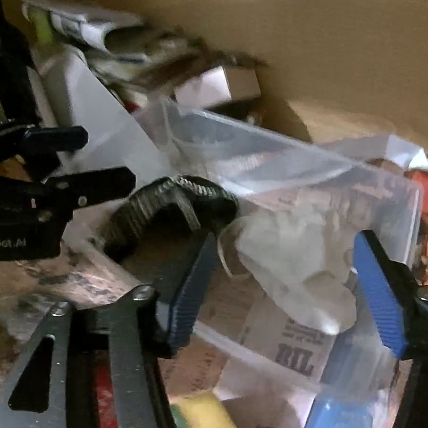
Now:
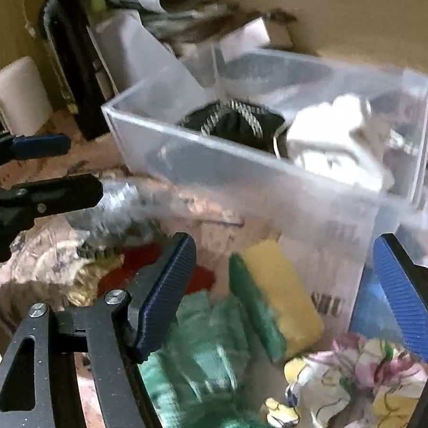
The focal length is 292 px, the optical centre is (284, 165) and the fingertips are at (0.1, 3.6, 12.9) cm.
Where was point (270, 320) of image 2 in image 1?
out of view
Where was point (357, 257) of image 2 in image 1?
[308, 389]
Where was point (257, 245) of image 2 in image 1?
[194, 395]
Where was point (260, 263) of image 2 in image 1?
[198, 419]
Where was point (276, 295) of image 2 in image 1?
out of view
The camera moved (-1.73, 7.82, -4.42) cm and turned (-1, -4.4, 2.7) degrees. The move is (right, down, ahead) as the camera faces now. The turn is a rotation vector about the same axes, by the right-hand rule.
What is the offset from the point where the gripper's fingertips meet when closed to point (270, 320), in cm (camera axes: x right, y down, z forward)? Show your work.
Match in image 1: out of view, so can't triangulate
Depth ≈ 13.0 cm
Right of the camera ≈ -0.7 cm
Down from the camera ≈ 7.7 cm
From the fingertips = (right, down, depth) - fingertips = (-0.7, 7.7, 13.0) - (0.1, 3.6, 12.9) = (-0.8, 4.1, 0.1) cm
Between the fingers? no
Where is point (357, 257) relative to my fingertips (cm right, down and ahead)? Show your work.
Match in image 1: (308, 389)
Lens distortion: too large to triangulate
Depth ≈ 18.9 cm
Right of the camera ≈ 5.0 cm
Down from the camera ≈ 6.3 cm
From the fingertips = (right, down, depth) - fingertips = (5.0, 6.3, 18.9) - (0.1, 3.6, 12.9) = (4.9, 2.7, 6.0) cm
Between the fingers? no
